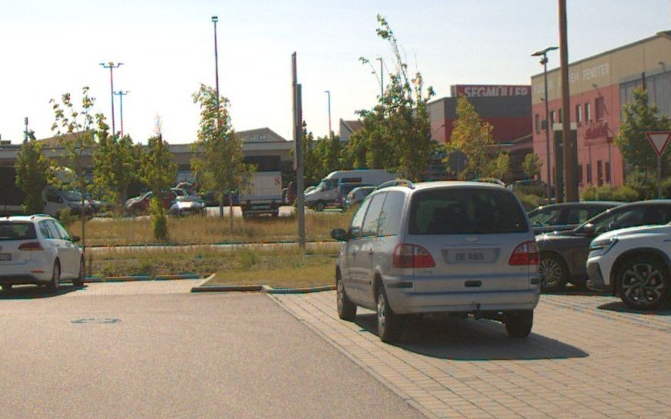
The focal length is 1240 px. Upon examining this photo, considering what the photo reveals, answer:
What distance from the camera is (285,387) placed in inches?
410

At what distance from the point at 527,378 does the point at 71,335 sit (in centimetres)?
611

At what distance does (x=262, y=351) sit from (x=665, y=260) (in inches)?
280

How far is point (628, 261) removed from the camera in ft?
57.8

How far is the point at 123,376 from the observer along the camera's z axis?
36.4ft

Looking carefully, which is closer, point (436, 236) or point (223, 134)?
point (436, 236)

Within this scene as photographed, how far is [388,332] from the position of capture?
13.9 metres

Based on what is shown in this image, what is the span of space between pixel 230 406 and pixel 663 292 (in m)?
9.40

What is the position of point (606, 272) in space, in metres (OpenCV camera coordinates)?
(3.79, 0.85, 17.60)

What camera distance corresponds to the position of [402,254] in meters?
13.6

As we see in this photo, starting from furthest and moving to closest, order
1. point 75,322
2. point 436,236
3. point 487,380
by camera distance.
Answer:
point 75,322 → point 436,236 → point 487,380

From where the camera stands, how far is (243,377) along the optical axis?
1112cm

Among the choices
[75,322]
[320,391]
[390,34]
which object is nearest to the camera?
[320,391]

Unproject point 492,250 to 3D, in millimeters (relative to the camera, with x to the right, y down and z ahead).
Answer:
(1685, 418, 13522)

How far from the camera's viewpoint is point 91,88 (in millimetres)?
32062

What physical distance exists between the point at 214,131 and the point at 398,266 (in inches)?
1890

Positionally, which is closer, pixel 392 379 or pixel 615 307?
pixel 392 379

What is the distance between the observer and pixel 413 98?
109 feet

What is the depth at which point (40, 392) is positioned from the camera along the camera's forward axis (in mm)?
10018

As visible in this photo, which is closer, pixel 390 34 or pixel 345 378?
pixel 345 378

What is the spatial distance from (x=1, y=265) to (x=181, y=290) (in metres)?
3.39

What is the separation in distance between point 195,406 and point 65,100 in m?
23.8

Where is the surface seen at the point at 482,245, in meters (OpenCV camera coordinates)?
(1.59, 0.38, 13.61)
